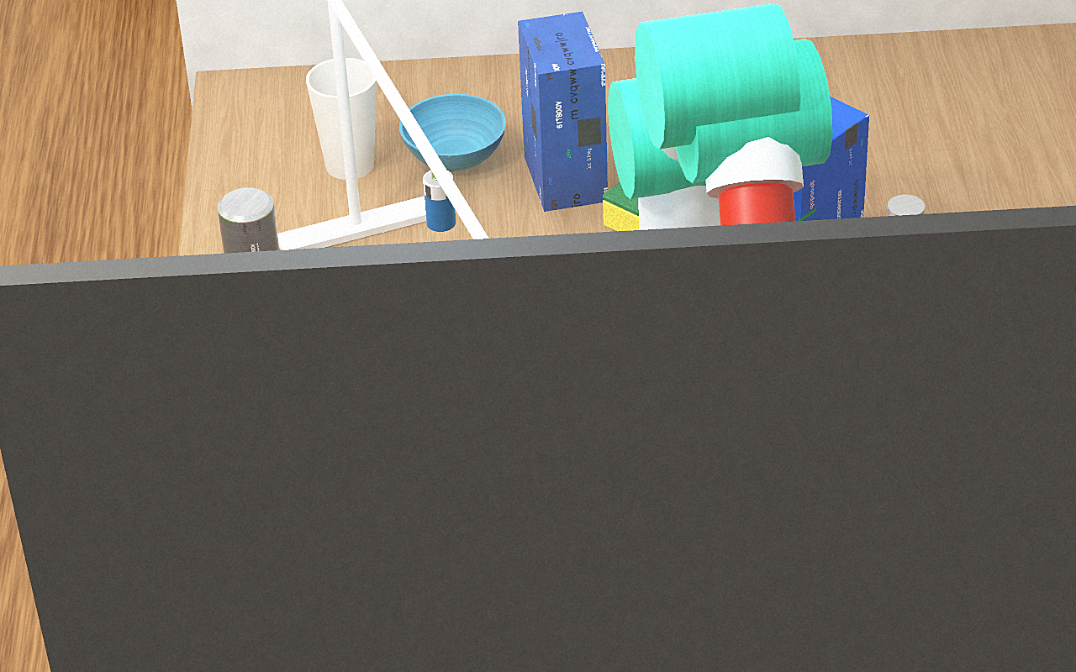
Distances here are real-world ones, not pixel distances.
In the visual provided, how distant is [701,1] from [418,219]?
0.439 m

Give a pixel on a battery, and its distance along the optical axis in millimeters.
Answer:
(437, 205), 2252 millimeters

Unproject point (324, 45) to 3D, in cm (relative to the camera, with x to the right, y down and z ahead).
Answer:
(-23.3, -31.8, 283.3)

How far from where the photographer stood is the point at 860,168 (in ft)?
8.173

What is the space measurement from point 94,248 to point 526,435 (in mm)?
2511

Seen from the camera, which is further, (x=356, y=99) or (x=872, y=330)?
(x=356, y=99)

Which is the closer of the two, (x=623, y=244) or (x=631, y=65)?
(x=623, y=244)

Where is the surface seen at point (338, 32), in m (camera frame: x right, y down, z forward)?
(-0.189, -0.288, 2.454)

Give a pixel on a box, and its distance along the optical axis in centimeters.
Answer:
[563,110], 255.3 centimeters

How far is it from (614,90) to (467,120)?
14.91 inches

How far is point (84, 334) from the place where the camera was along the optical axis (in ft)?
5.329

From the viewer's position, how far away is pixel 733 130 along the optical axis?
218.5cm

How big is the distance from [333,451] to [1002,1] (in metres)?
1.382

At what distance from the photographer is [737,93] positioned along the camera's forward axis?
2167 mm

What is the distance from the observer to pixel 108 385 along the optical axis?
1.652 m

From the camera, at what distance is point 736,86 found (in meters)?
2.163

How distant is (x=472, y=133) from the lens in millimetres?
2722

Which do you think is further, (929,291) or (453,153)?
(453,153)

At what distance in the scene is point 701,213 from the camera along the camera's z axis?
240.2 centimetres
